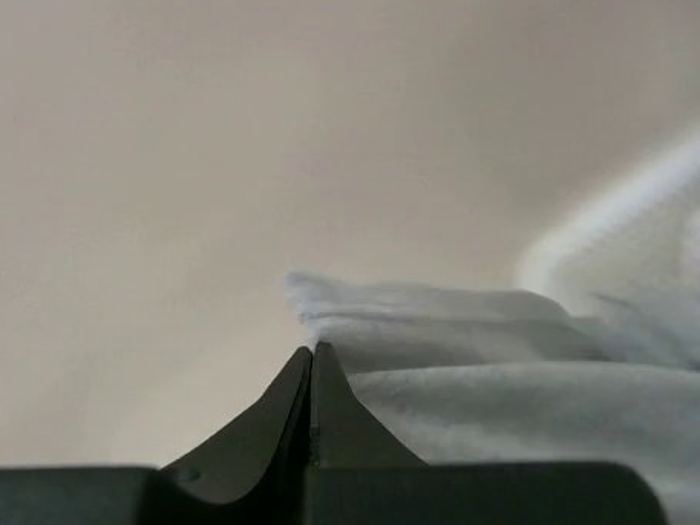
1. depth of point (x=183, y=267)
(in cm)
44.5 cm or so.
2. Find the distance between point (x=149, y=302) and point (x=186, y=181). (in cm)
About 11.7 cm, straight-line.
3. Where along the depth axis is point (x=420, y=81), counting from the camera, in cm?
37.6 cm, roughly.
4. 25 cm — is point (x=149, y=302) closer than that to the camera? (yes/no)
No.
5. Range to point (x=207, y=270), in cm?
The camera is 45.0 cm from point (x=207, y=270).
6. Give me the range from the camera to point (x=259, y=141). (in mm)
386 mm from the camera.
